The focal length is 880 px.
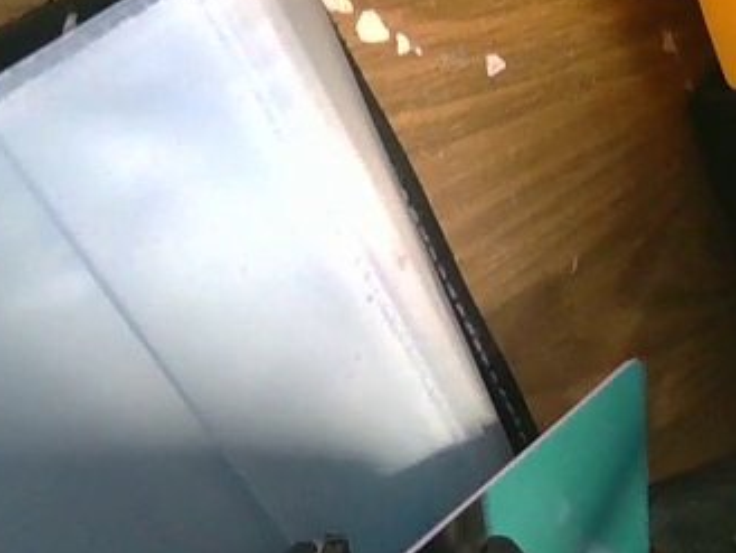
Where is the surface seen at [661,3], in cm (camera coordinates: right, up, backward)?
(5.3, 4.9, -15.6)

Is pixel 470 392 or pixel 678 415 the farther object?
pixel 678 415

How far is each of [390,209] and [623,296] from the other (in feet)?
0.215

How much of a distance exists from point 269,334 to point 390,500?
0.025 m

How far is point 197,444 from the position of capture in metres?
0.083

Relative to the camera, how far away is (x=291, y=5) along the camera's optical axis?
89 mm

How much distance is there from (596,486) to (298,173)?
60 millimetres

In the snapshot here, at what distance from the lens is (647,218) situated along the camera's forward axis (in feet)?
0.502

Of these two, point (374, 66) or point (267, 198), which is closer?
point (267, 198)

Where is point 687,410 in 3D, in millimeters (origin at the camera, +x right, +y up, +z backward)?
(60, -25, -162)

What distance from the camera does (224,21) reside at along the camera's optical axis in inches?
3.25

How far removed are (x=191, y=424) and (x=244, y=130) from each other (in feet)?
0.093

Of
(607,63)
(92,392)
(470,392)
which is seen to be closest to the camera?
(92,392)

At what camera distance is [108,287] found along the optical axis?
0.253 feet

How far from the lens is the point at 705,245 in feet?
0.545

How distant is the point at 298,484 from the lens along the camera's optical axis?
0.090 m

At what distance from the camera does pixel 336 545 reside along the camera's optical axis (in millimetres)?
92

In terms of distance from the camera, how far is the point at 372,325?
0.096 metres

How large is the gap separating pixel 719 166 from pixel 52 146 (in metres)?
0.124

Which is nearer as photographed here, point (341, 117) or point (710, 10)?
point (341, 117)

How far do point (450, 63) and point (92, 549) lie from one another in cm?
7.7

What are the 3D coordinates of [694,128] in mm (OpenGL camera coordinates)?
(61, 28, -163)

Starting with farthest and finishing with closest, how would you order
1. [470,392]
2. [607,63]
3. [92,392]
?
[607,63] > [470,392] > [92,392]
